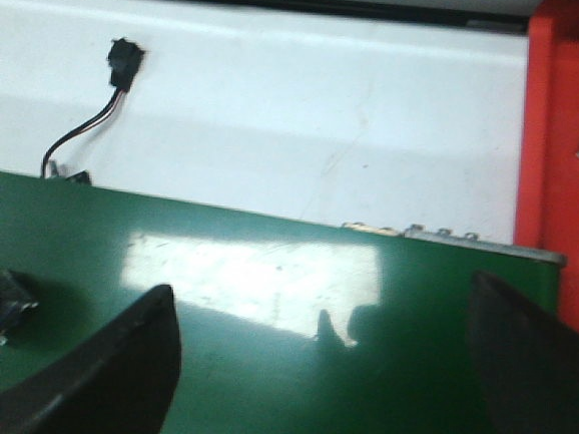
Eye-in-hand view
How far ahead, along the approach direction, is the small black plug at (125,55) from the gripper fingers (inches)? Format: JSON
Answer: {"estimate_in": 11.2}
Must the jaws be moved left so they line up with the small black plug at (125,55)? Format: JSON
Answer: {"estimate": true}
